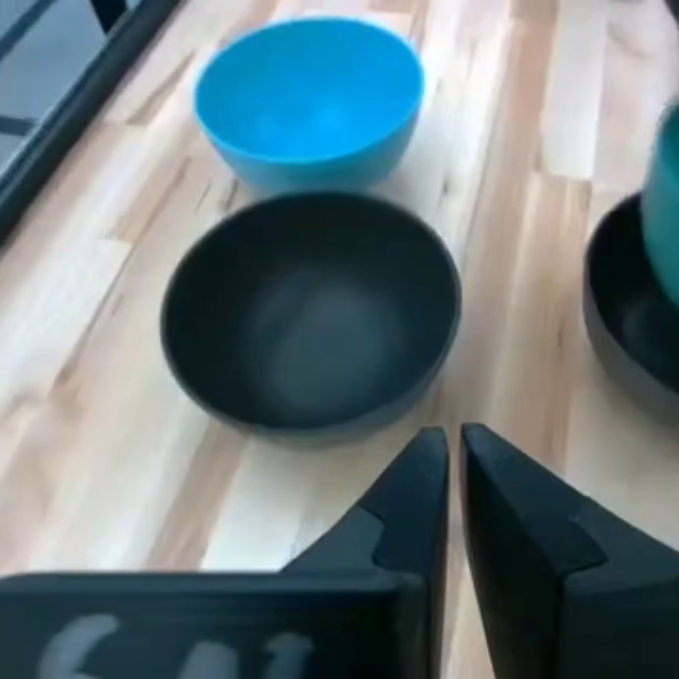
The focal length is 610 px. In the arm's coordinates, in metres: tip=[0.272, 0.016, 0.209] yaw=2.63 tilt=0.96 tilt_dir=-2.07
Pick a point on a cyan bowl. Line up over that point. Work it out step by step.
Cyan bowl: at (308, 99)
Spot straight below the gripper: (423, 651)
Offset right in the image ≈ -0.077 m
Offset up in the image ≈ 0.365 m
Image right, in the arm's axes = (cos(yaw), sin(yaw)) = (cos(2.63), sin(2.63)) = (-0.872, 0.490)
Image up, in the arm's axes = (-sin(yaw), cos(yaw)) = (-0.490, -0.872)
Move = offset right × image right + offset up × image up = -0.077 × (-0.872, 0.490) + 0.365 × (-0.490, -0.872) = (-0.112, -0.356) m
Goal = tip + move = (0.272, 0.016) + (-0.112, -0.356) = (0.160, -0.340) m
Distance to move = √((-0.112)² + (-0.356)²) = 0.373 m
Lined up before the move (within 0.02 m)? 0.373 ≥ 0.02, so no
